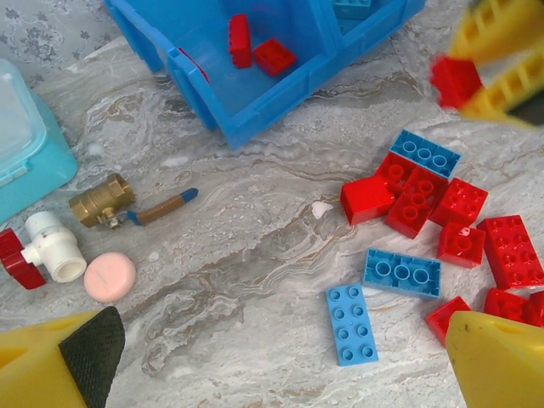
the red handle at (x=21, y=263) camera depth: 31.6cm
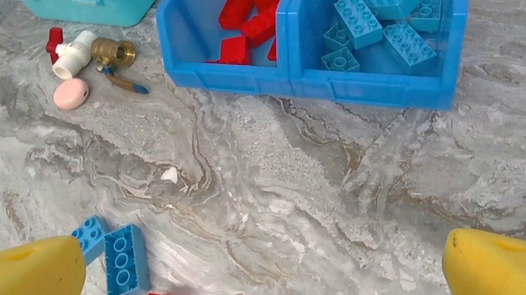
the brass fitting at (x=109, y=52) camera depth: 51.9cm
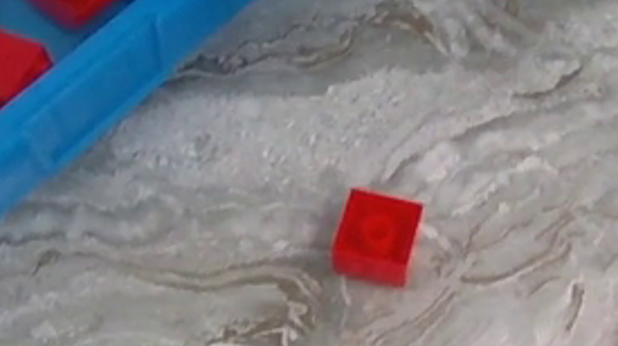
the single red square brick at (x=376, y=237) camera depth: 36.8cm
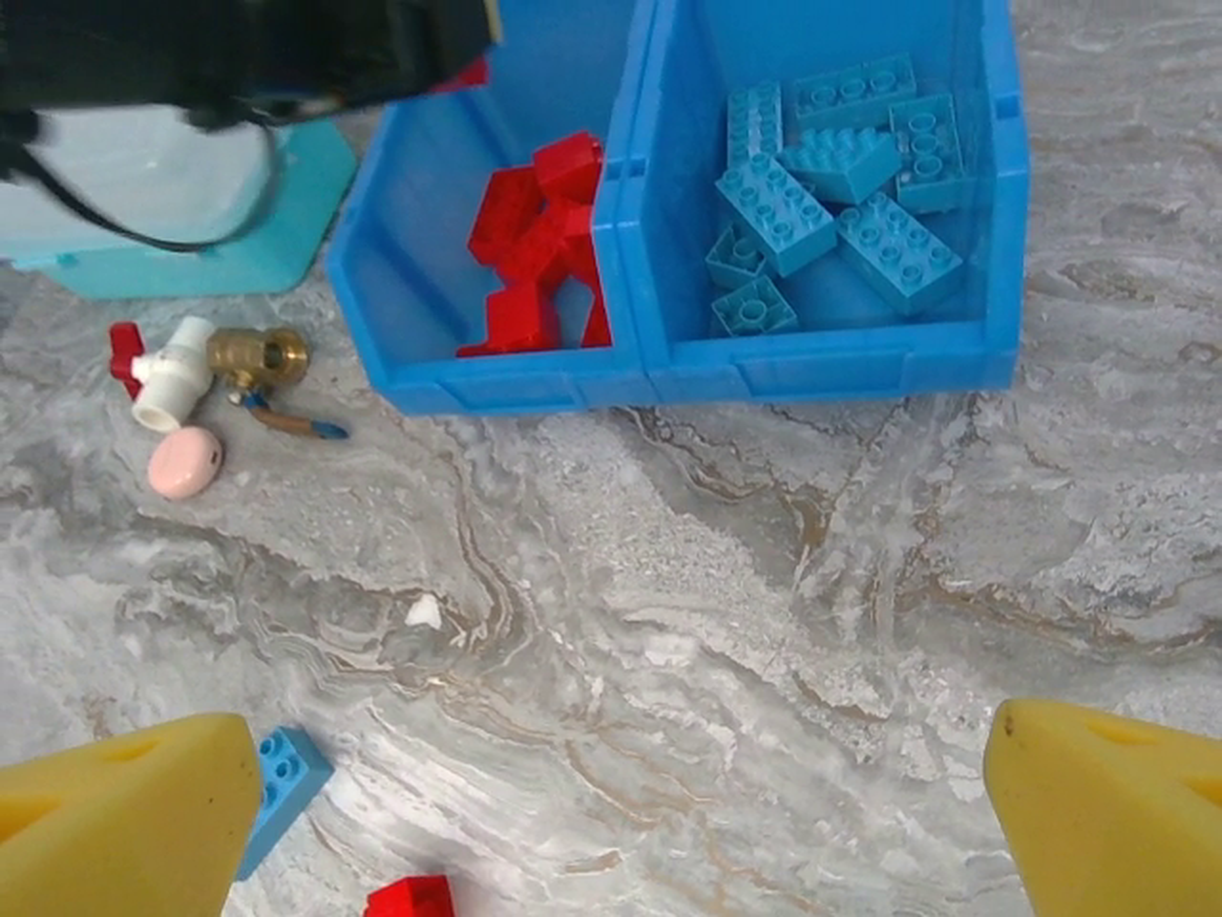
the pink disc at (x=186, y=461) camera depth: 47.3cm
